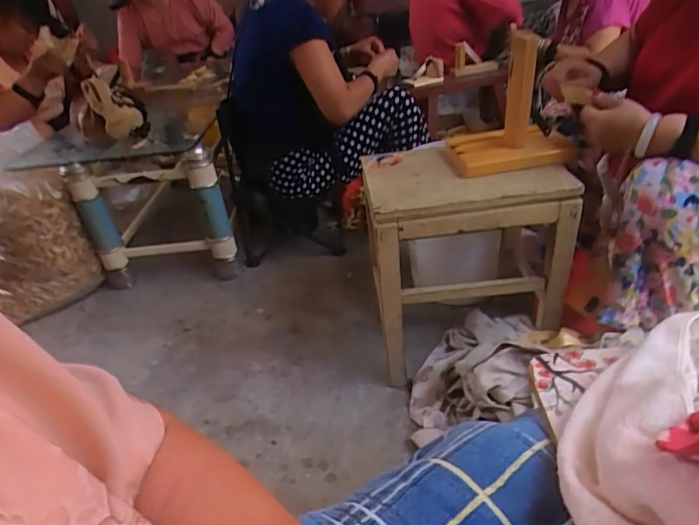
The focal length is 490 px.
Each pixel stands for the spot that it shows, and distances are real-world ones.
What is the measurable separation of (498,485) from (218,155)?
5.704 ft

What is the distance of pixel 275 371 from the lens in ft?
4.025

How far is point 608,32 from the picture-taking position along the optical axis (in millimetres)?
1915

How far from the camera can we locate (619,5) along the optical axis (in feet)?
6.163

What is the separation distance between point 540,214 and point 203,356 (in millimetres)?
941

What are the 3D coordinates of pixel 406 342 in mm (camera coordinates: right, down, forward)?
(145, 203, 1238)

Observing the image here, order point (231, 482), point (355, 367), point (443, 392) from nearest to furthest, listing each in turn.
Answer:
1. point (231, 482)
2. point (443, 392)
3. point (355, 367)

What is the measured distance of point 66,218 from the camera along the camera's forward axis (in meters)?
1.426

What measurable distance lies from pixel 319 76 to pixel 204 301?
750 millimetres

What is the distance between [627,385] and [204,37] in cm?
243.1

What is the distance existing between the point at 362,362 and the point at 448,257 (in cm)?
36.1

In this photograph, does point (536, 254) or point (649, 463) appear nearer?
point (649, 463)

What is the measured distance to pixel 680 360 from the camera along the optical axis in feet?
1.361

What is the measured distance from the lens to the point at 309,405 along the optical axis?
1.101 metres

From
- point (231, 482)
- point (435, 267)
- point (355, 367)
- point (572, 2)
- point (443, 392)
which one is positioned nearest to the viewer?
point (231, 482)

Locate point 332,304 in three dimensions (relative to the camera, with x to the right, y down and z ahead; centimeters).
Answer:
(-5.0, 12.4, 144.5)

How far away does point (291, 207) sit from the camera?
58.35 inches

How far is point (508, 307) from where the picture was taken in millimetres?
1205

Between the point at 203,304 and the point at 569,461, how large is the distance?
131.6cm

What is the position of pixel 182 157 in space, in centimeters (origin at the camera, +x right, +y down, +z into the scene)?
(-44.5, -28.0, 131.0)

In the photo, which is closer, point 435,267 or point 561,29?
point 435,267

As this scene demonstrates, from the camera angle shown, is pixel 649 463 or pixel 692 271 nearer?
pixel 649 463

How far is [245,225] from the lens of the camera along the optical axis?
5.219 ft
